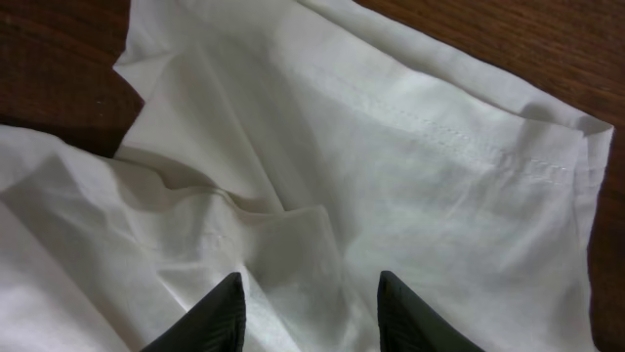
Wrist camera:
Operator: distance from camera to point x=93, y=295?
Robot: 11.5cm
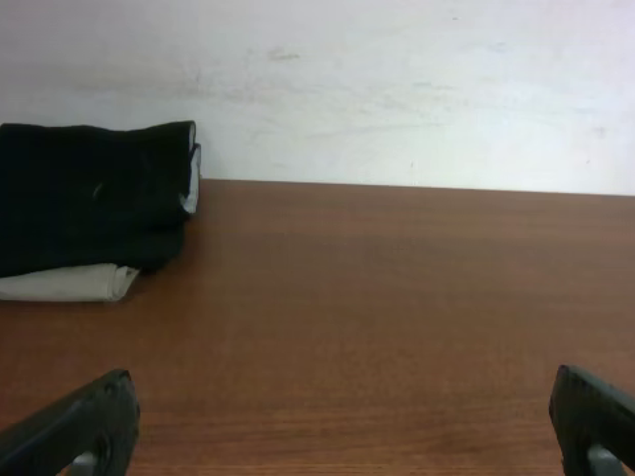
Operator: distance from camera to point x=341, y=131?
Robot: 59.1cm
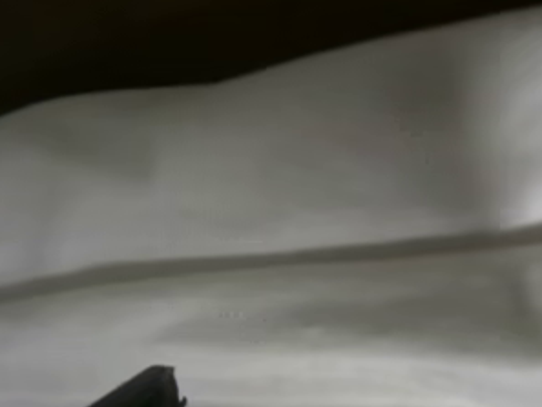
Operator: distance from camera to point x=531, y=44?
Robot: 11.3cm
